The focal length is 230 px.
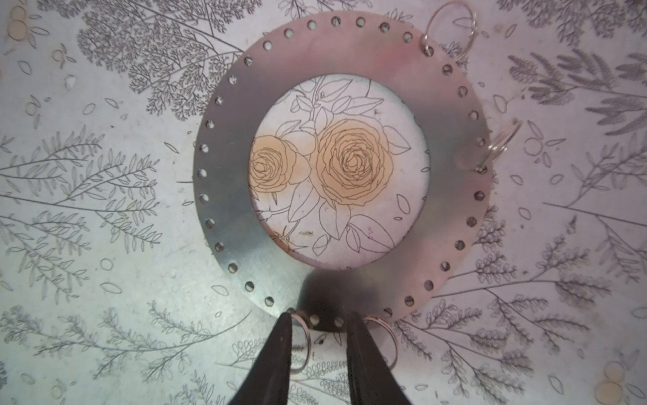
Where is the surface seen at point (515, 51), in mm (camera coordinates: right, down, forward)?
(91, -64, 106)

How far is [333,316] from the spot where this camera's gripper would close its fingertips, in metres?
0.02

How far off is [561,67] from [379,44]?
8.5cm

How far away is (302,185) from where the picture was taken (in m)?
0.11

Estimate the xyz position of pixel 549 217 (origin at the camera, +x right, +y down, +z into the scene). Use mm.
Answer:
(108, 9, 106)

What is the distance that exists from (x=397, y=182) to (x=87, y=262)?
15.9cm

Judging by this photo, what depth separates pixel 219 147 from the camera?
111 millimetres

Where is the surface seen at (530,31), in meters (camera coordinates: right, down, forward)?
(0.098, -0.072, 0.105)

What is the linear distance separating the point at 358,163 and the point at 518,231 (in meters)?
0.08

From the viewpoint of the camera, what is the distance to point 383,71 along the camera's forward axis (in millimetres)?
108

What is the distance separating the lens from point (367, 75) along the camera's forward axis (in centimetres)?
10.8

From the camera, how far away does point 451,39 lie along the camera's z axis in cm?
10.6

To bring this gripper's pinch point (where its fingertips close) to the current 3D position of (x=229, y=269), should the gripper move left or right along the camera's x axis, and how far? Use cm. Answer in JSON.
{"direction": "left", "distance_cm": 4.3}

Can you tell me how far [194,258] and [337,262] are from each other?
0.232 feet

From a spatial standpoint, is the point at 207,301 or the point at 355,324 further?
the point at 207,301

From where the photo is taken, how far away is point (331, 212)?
109mm

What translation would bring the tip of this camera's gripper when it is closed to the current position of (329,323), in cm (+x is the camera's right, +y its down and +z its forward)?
(0.6, 0.6, 1.5)

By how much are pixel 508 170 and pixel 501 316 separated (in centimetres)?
6.5

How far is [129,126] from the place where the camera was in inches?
4.41

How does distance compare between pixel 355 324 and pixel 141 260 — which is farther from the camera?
pixel 141 260

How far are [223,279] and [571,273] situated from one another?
165 millimetres

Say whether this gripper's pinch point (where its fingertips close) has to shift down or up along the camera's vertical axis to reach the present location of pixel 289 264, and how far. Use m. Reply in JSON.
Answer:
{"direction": "up", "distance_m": 0.020}

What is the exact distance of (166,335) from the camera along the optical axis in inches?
4.44

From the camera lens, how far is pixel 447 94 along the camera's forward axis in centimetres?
10.7
